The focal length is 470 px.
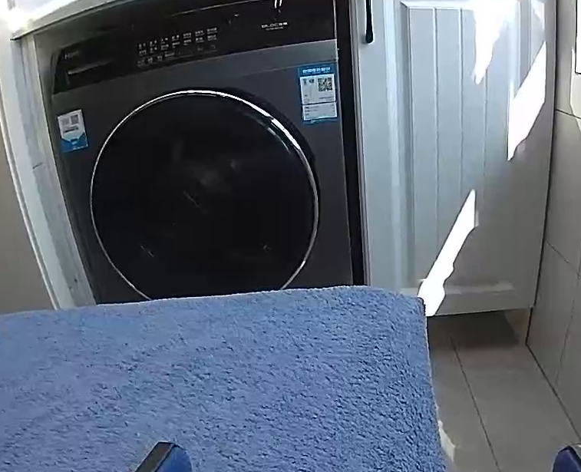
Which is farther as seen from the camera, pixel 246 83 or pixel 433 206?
pixel 433 206

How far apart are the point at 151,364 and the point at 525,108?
0.829m

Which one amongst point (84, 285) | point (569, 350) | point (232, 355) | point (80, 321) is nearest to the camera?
point (232, 355)

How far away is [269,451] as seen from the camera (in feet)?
1.013

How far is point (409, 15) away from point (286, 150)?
34.6 cm

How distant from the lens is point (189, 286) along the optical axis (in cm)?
100.4

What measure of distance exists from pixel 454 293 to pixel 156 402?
0.824 meters

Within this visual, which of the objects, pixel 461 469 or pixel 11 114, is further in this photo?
pixel 11 114

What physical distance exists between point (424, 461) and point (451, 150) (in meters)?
0.741

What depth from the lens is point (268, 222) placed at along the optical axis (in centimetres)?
93.2

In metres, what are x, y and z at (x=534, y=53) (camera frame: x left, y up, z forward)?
(-0.461, 0.387, 0.806)

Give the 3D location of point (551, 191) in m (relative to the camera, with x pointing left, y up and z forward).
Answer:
(-0.550, 0.114, 0.903)

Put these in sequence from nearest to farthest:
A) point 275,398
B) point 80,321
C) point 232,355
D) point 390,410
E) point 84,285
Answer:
1. point 390,410
2. point 275,398
3. point 232,355
4. point 80,321
5. point 84,285

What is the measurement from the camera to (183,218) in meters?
0.942

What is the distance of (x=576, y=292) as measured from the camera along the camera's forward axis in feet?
2.633

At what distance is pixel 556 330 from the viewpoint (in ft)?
2.972

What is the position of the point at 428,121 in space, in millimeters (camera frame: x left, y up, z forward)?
(-262, 231, 885)

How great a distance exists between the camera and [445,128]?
886mm

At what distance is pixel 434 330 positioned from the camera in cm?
119.6

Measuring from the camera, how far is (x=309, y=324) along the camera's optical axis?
1.471 ft

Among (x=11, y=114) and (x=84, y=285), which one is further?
(x=84, y=285)

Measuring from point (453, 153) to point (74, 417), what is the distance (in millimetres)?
815

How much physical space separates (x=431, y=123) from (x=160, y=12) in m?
0.578
